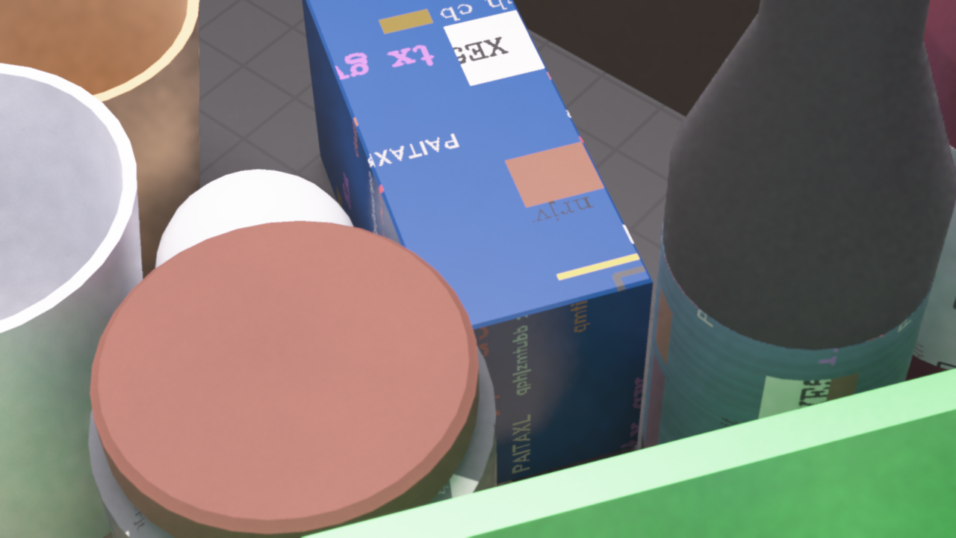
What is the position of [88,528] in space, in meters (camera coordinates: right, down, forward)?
(-0.103, 0.069, 0.474)

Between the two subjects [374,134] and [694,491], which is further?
[374,134]

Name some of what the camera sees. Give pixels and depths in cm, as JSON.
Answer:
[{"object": "jar", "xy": [287, 388], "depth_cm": 37.6}]

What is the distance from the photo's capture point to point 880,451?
36.5cm

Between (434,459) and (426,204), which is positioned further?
(426,204)

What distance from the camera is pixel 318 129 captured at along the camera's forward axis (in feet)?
1.829

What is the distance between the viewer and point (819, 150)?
34.4cm

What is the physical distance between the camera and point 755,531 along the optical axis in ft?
1.230

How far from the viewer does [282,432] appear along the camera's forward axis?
36.9cm

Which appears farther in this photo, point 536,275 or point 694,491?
point 536,275

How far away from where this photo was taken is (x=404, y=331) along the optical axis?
0.385 m

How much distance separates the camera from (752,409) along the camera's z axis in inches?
15.60

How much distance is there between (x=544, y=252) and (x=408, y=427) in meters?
0.093

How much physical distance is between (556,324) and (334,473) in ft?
0.323

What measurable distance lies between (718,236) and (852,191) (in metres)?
0.030

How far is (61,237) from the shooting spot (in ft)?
1.551

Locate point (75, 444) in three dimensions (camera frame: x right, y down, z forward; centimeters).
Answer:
(-9.8, 4.3, 43.9)
